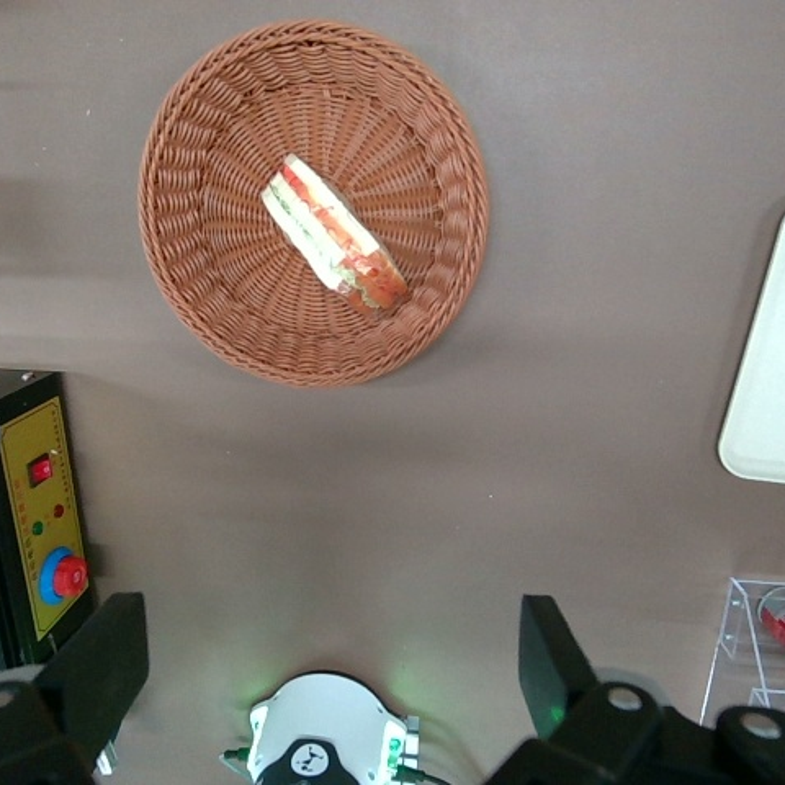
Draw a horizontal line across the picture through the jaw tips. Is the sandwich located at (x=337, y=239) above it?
Yes.
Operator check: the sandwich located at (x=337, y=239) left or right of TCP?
I'm going with left.
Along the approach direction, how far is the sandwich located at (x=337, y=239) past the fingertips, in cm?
That'd be 33.3 cm.
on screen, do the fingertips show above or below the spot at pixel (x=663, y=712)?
In the photo, the fingertips are above the spot at pixel (x=663, y=712).
